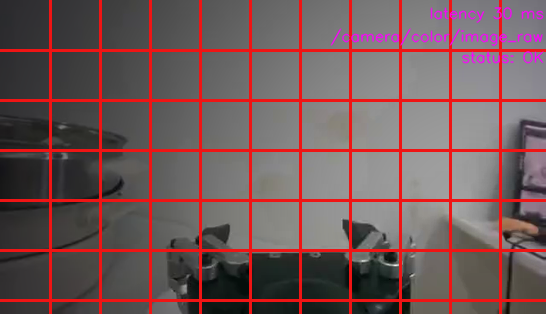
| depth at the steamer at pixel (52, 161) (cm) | 32 |
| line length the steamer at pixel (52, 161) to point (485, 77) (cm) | 82 |
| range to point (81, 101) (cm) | 69 |
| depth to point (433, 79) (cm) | 64 |
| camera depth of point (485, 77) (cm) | 63 |
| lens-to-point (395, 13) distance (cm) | 62 |
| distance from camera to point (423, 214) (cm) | 68 |
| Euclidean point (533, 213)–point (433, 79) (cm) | 40 |
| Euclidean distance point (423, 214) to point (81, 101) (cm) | 90 |
